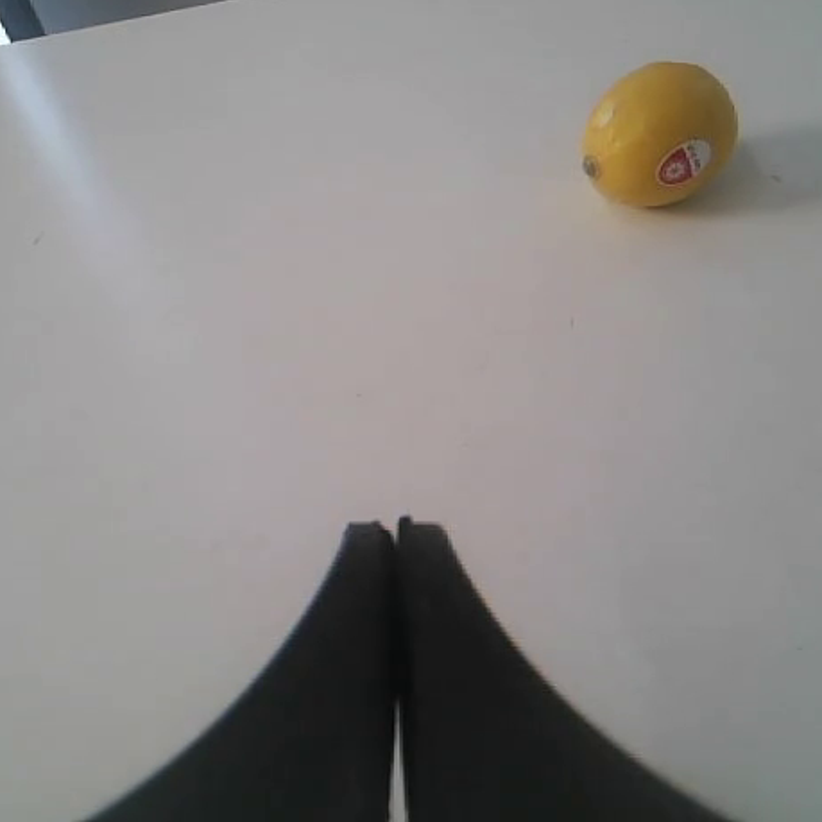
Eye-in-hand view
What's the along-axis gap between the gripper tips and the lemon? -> 25.1 cm.
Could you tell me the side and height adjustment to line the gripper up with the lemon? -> Right 10.6 cm; up 3.2 cm.
